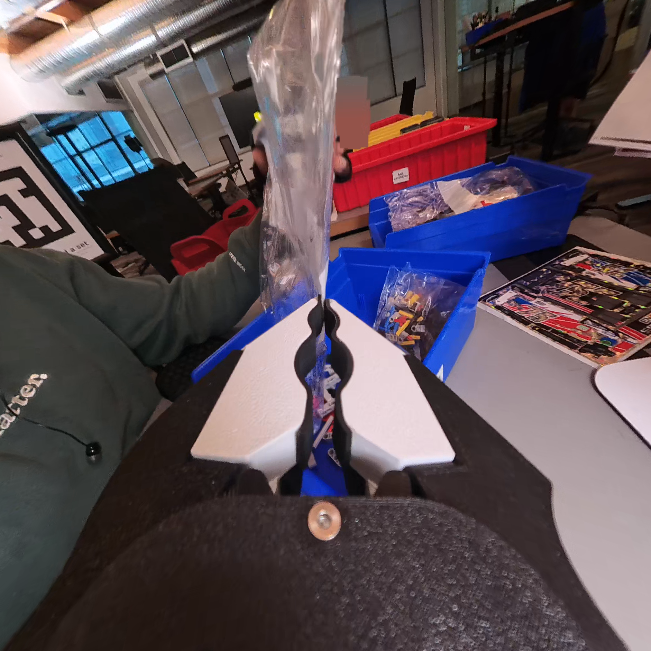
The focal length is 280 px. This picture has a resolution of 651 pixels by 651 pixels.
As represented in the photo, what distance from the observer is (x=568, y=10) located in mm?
2079

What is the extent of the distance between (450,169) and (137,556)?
2.825ft

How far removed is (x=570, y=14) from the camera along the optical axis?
2093 millimetres

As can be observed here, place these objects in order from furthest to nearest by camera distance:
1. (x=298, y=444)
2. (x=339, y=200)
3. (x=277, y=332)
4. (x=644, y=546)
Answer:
(x=339, y=200)
(x=644, y=546)
(x=277, y=332)
(x=298, y=444)

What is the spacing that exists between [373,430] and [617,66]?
698.8cm

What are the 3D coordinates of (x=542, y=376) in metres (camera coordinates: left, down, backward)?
(-0.223, 0.052, -0.286)

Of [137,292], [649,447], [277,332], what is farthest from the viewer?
[137,292]

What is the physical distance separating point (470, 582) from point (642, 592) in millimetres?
238

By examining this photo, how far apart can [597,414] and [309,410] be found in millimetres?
302

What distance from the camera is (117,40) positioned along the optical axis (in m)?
4.354

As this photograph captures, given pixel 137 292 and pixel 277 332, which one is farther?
pixel 137 292

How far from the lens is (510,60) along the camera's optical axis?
3.045 m

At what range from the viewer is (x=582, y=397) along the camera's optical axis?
0.259 metres

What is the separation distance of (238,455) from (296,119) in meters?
0.127

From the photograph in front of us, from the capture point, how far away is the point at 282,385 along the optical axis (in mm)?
82

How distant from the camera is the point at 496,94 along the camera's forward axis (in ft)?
10.165

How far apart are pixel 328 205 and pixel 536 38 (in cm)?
397.3

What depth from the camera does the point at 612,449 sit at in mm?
222

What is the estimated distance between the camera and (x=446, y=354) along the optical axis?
268 millimetres

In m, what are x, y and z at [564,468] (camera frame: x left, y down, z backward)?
(-0.191, 0.114, -0.222)

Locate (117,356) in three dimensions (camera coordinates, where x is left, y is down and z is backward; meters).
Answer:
(0.301, 0.045, -0.404)

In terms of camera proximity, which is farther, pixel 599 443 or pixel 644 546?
pixel 599 443

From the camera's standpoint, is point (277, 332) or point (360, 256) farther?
point (360, 256)
